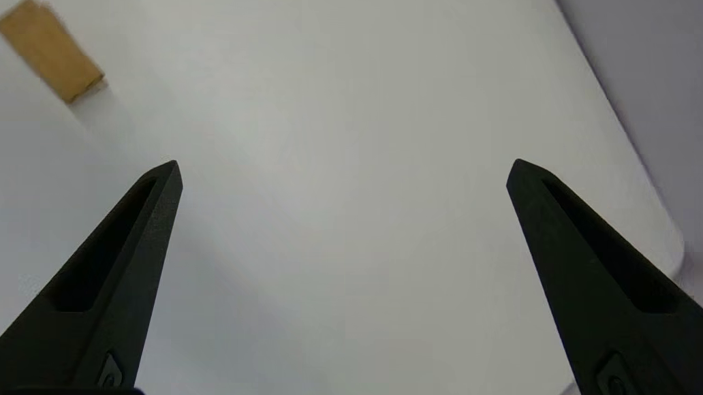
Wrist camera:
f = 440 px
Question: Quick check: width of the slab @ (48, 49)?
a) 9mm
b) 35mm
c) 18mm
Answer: b

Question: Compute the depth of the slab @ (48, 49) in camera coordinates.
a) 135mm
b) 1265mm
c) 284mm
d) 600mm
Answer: c

